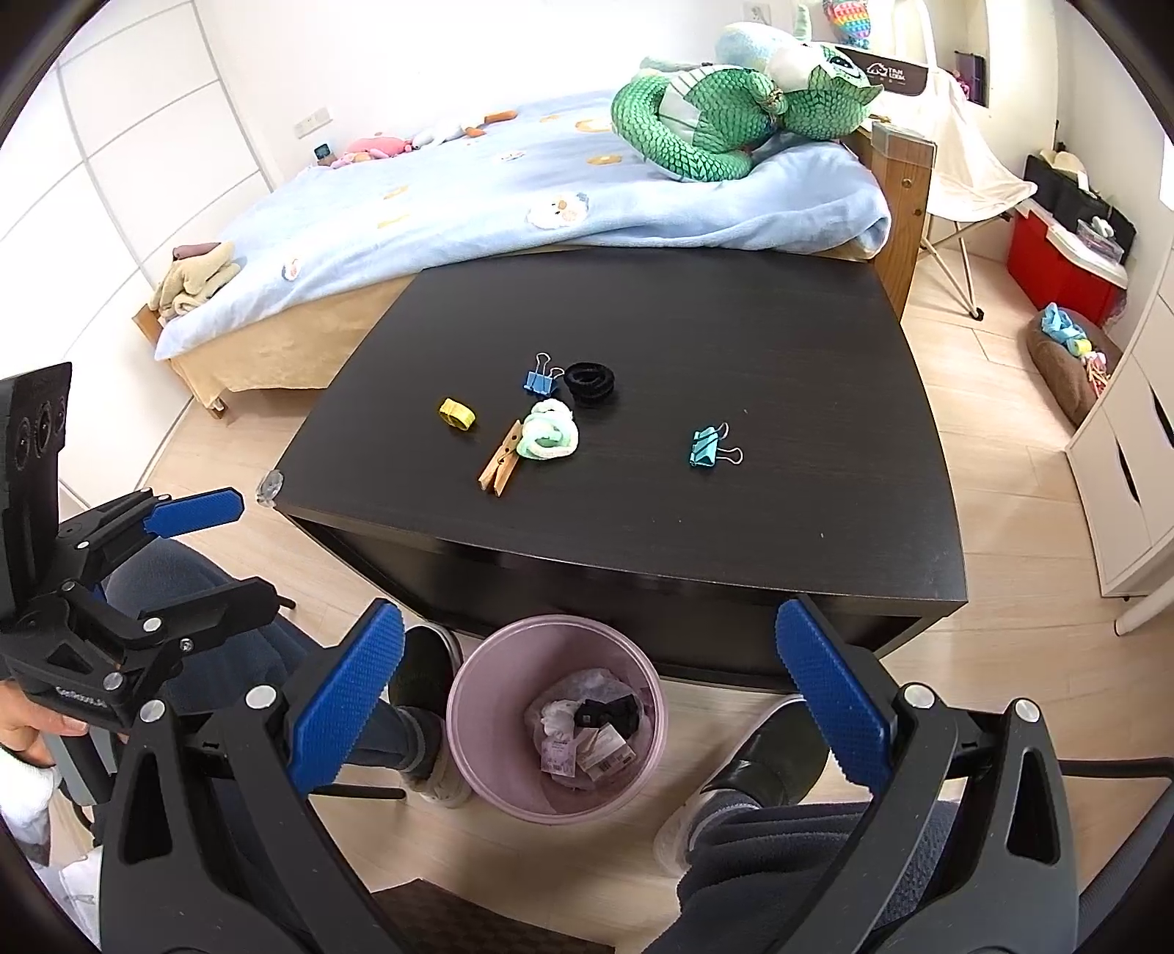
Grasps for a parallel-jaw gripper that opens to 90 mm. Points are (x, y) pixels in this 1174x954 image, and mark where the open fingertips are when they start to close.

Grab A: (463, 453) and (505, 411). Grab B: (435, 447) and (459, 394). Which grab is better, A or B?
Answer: B

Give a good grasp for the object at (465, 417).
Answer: [[447, 436], [471, 405]]

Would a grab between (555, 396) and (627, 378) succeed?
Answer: Yes

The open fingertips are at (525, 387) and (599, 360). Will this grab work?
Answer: No

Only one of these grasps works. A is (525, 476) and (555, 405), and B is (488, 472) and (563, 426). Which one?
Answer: A

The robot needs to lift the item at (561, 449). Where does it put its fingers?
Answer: [[529, 405], [543, 481]]

